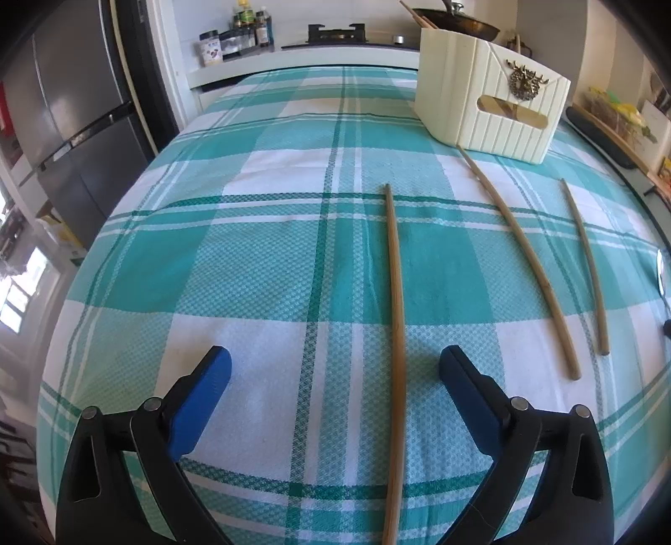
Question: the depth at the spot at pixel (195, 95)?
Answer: 50.7 cm

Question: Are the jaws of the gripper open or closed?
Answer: Open

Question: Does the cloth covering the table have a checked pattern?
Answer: Yes, the cloth has a checked pattern.

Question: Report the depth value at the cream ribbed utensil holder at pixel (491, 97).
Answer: 16.9 cm

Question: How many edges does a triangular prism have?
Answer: A triangular prism has nine edges.

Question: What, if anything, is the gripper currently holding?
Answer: Nothing

